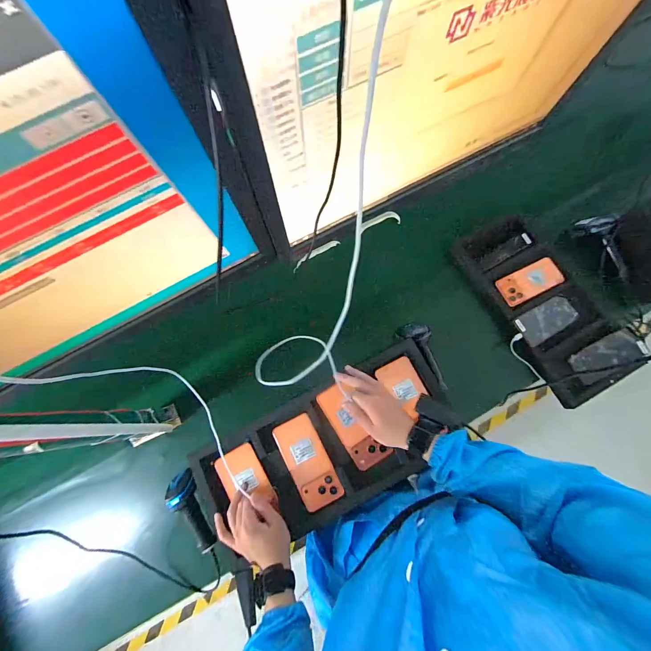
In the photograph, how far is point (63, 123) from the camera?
12.7 centimetres

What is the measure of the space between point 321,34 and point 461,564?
1.355 feet

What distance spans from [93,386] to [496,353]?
0.862 meters

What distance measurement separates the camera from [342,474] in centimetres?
56.6

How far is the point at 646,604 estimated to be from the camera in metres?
0.204

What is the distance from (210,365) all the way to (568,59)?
613 mm

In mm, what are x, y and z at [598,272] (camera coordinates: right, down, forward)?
(674, -130, 756)

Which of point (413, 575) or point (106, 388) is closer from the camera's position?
point (413, 575)

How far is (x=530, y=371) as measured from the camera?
0.716 meters

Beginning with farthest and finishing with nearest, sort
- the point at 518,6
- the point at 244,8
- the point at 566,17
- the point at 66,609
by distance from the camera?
the point at 66,609
the point at 566,17
the point at 518,6
the point at 244,8

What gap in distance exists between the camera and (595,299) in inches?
29.28

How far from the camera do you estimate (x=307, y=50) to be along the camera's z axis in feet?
0.517

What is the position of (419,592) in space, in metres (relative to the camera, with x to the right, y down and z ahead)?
(0.091, 0.258, 0.295)

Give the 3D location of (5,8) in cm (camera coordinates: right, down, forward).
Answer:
(-9.6, -9.5, 9.2)

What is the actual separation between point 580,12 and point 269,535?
2.290 ft

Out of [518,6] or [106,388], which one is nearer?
[518,6]

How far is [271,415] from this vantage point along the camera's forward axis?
1.959ft

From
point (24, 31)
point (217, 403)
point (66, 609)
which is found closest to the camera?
point (24, 31)

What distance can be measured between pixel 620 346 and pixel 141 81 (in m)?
0.964

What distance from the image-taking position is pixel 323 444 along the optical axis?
584mm

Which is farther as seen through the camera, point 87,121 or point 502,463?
point 502,463

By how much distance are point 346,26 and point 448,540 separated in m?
0.429

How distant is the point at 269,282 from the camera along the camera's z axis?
22.60 inches
